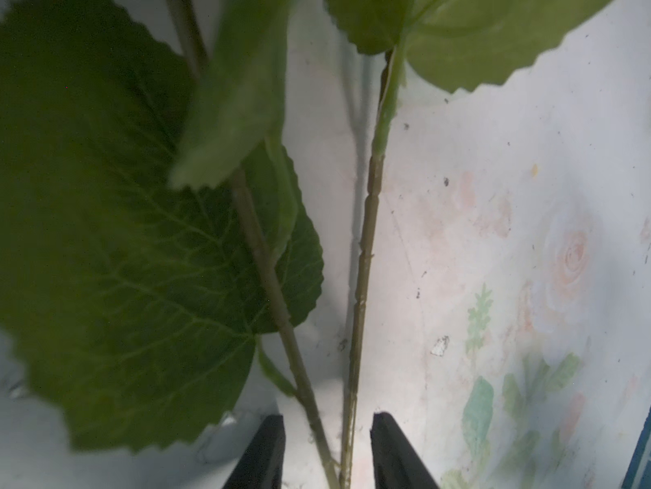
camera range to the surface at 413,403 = 4.9 in
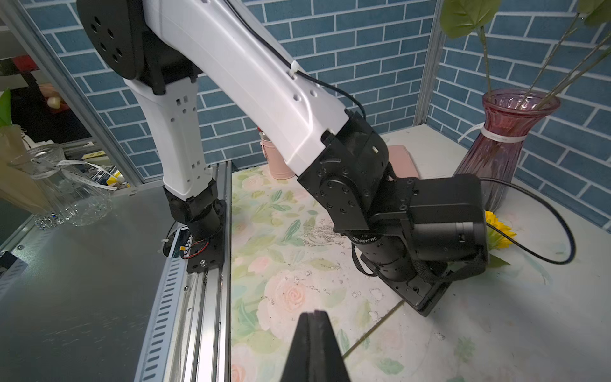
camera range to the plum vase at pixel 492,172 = 15.6 in
